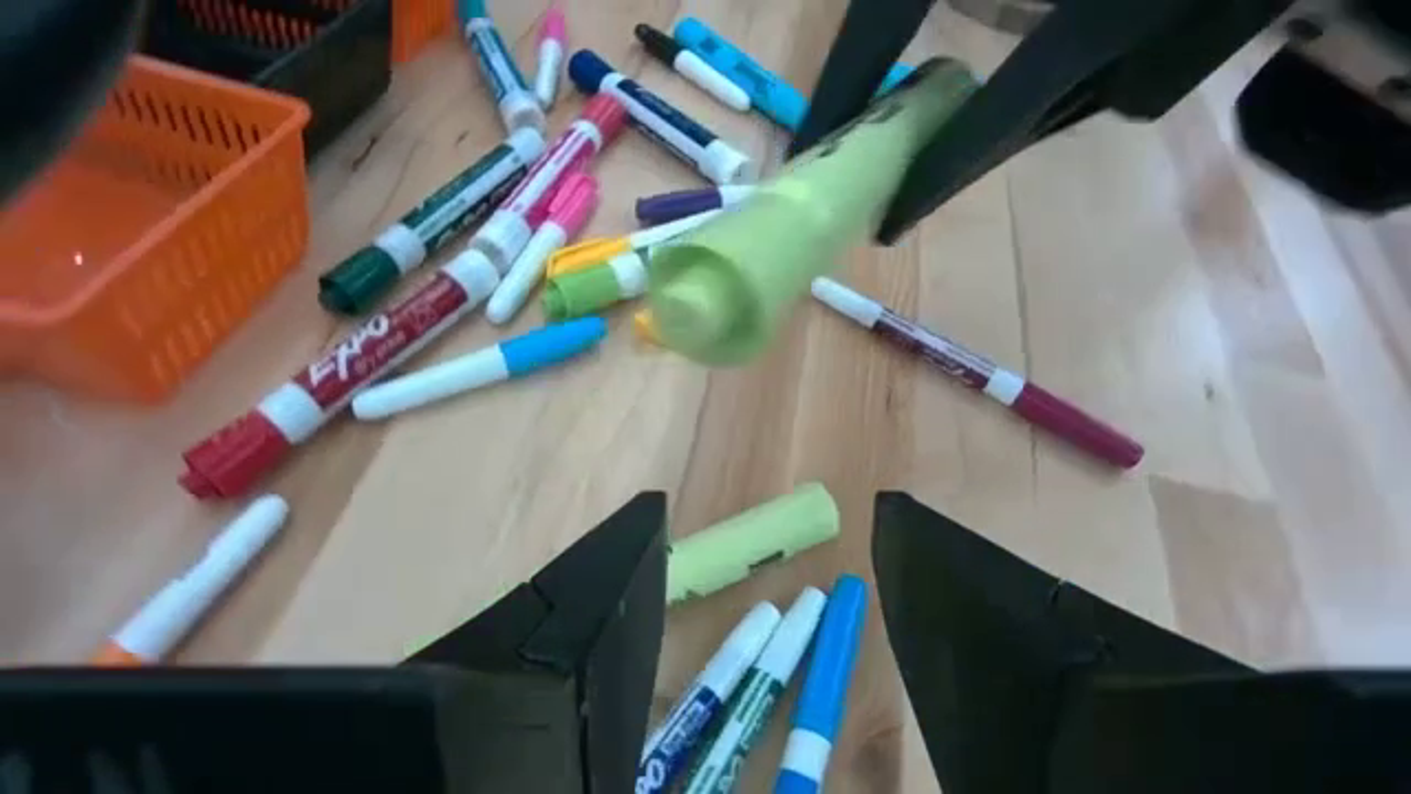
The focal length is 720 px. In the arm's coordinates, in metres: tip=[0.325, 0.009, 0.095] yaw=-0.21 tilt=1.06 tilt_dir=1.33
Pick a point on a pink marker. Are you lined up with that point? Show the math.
Pink marker: at (576, 199)
Where the gripper would land if lowered straight down: (728, 722)
Error right in the image ≈ -0.062 m
Error up in the image ≈ 0.201 m
Image right, in the arm's axes = (cos(yaw), sin(yaw)) = (cos(-0.21), sin(-0.21)) = (0.978, -0.208)
Image up, in the arm's axes = (-sin(yaw), cos(yaw)) = (0.208, 0.978)
Move = error right × image right + error up × image up = -0.062 × (0.978, -0.208) + 0.201 × (0.208, 0.978) = (-0.019, 0.209) m
New position = tip + move = (0.325, 0.009) + (-0.019, 0.209) = (0.306, 0.218) m
Distance to move = √((-0.019)² + 0.209²) = 0.210 m
Lined up (within 0.02 m)? 0.210 ≥ 0.02, so no
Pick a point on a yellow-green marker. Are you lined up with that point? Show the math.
Yellow-green marker: at (785, 526)
Where the gripper would land if lowered straight down: (728, 722)
Error right in the image ≈ 0.017 m
Error up in the image ≈ 0.054 m
Image right, in the arm's axes = (cos(yaw), sin(yaw)) = (cos(-0.21), sin(-0.21)) = (0.978, -0.208)
Image up, in the arm's axes = (-sin(yaw), cos(yaw)) = (0.208, 0.978)
Move = error right × image right + error up × image up = 0.017 × (0.978, -0.208) + 0.054 × (0.208, 0.978) = (0.028, 0.049) m
New position = tip + move = (0.325, 0.009) + (0.028, 0.049) = (0.353, 0.058) m
Distance to move = √(0.028² + 0.049²) = 0.056 m
Lined up (within 0.02 m)? 0.056 ≥ 0.02, so no
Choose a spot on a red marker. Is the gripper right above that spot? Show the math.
Red marker: at (962, 365)
Where the gripper would land if lowered straight down: (728, 722)
Error right in the image ≈ 0.090 m
Error up in the image ≈ 0.130 m
Image right, in the arm's axes = (cos(yaw), sin(yaw)) = (cos(-0.21), sin(-0.21)) = (0.978, -0.208)
Image up, in the arm's axes = (-sin(yaw), cos(yaw)) = (0.208, 0.978)
Move = error right × image right + error up × image up = 0.090 × (0.978, -0.208) + 0.130 × (0.208, 0.978) = (0.115, 0.108) m
New position = tip + move = (0.325, 0.009) + (0.115, 0.108) = (0.440, 0.117) m
Distance to move = √(0.115² + 0.108²) = 0.158 m
Lined up (within 0.02 m)? 0.158 ≥ 0.02, so no
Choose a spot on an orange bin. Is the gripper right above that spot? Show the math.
Orange bin: at (192, 153)
Where the gripper would land if lowered straight down: (728, 722)
Error right in the image ≈ -0.204 m
Error up in the image ≈ 0.190 m
Image right, in the arm's axes = (cos(yaw), sin(yaw)) = (cos(-0.21), sin(-0.21)) = (0.978, -0.208)
Image up, in the arm's axes = (-sin(yaw), cos(yaw)) = (0.208, 0.978)
Move = error right × image right + error up × image up = -0.204 × (0.978, -0.208) + 0.190 × (0.208, 0.978) = (-0.160, 0.228) m
New position = tip + move = (0.325, 0.009) + (-0.160, 0.228) = (0.165, 0.237) m
Distance to move = √((-0.160)² + 0.228²) = 0.279 m
Lined up (within 0.02 m)? 0.279 ≥ 0.02, so no
